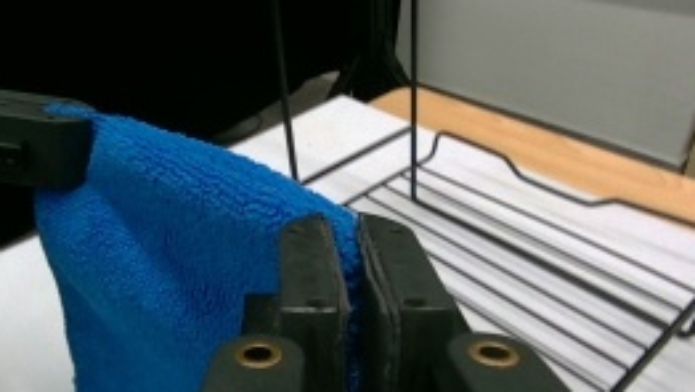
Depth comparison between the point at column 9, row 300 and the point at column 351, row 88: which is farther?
the point at column 351, row 88
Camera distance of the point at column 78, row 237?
approximately 17.5 centimetres
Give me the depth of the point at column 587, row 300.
approximately 35.1 centimetres
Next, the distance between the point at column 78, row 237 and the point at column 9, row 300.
approximately 25.5 centimetres
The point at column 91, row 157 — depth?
approximately 17.8 centimetres
